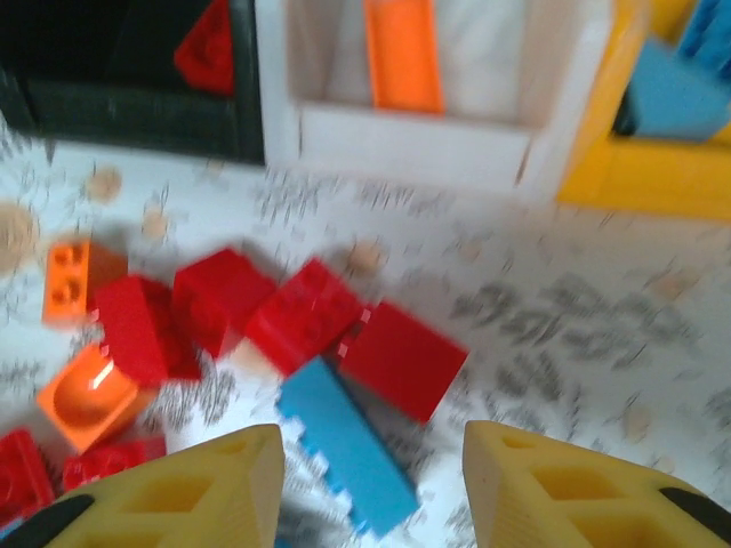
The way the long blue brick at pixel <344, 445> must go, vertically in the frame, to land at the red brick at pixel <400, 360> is up.
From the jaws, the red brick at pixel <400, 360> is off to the right as seen in the photo.
